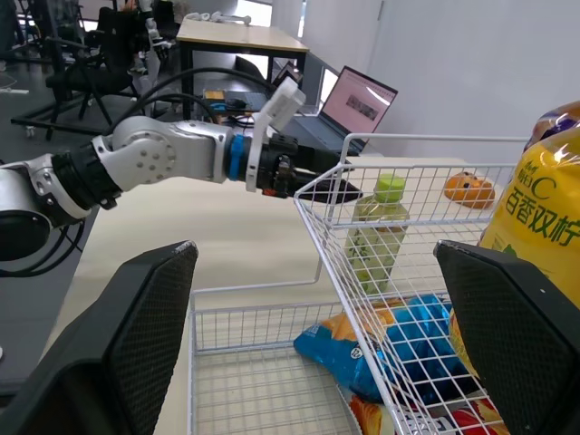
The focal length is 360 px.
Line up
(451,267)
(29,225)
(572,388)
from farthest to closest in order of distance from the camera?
(29,225) → (451,267) → (572,388)

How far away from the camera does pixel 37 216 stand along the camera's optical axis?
31.9cm

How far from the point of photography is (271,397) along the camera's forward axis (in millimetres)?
336

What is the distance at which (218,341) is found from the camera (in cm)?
38.1

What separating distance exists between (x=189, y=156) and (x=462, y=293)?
1.037ft

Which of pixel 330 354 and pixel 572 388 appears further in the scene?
pixel 330 354

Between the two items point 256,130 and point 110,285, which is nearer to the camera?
point 110,285

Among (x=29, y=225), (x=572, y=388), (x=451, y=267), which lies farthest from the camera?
(x=29, y=225)

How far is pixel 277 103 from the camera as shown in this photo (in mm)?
355

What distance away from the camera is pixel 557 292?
0.067 meters

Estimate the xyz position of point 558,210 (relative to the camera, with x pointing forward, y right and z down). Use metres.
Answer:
(0.139, 0.108, -0.005)

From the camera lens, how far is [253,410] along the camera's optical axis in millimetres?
324

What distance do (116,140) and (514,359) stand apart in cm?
36.1

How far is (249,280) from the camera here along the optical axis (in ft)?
1.486

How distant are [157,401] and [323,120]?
3.999 ft

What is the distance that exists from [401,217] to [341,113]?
839mm

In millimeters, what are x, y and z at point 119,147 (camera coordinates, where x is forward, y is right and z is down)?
(336, -163, -72)

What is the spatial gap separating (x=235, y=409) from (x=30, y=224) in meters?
0.250

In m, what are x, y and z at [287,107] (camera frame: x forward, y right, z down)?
(0.359, -0.002, -0.117)

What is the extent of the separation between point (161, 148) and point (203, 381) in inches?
9.09

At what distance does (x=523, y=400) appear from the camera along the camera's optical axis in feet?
0.222

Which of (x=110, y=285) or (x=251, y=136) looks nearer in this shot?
(x=110, y=285)

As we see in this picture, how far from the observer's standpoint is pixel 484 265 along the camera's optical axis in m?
0.080
